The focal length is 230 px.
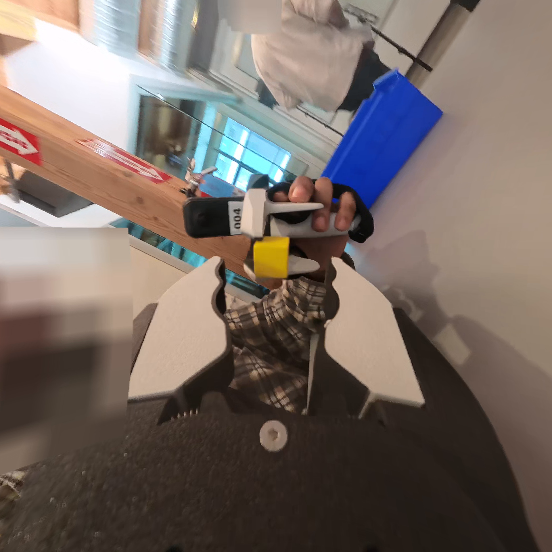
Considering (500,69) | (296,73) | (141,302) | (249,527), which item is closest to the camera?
(249,527)

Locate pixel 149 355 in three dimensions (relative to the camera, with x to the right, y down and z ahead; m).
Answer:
(-0.038, 0.024, 0.070)

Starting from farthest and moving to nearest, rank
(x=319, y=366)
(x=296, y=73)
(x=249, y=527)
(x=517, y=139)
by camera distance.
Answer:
(x=296, y=73)
(x=517, y=139)
(x=319, y=366)
(x=249, y=527)

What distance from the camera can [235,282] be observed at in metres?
2.987

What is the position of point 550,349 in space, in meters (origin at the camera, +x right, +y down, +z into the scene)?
(0.151, 0.040, 0.127)

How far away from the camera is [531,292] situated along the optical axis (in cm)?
14.8

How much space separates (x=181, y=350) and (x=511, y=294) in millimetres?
209

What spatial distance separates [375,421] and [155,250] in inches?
116.28

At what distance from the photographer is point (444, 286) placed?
0.212m

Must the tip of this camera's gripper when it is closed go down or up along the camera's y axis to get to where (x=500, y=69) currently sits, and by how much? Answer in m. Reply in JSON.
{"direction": "up", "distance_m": 0.248}

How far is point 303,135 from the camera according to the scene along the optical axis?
14.322ft

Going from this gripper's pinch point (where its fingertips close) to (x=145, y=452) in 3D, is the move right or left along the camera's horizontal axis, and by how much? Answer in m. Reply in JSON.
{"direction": "left", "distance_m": 0.026}

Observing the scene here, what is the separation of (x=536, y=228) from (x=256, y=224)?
0.196m

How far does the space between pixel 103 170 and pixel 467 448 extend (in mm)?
1041

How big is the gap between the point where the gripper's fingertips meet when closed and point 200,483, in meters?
0.112

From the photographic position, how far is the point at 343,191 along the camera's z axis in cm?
23.2

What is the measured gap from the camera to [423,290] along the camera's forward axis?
233mm

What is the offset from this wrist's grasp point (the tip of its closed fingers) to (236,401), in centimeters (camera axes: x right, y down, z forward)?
(-5.8, 19.5, 19.7)

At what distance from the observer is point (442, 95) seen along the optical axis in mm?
410

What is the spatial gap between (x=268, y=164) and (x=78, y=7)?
3.062 m

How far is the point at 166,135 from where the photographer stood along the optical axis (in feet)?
11.467

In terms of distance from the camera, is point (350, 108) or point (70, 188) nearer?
point (70, 188)

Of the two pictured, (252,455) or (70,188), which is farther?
(70,188)

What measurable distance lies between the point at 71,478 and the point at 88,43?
10.405 feet

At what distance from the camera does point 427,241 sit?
0.863 ft

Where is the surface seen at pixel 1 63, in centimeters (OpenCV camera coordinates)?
(-224.0, -173.6, 189.1)

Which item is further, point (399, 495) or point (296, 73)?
point (296, 73)
